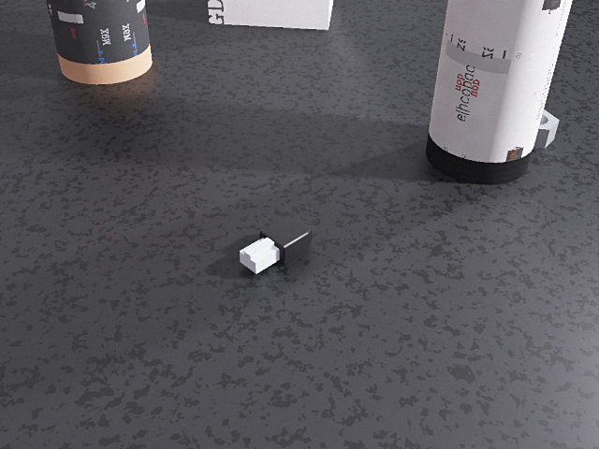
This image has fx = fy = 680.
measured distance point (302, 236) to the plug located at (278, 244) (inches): 0.5
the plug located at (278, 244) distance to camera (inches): 12.6
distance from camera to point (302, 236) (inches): 12.8
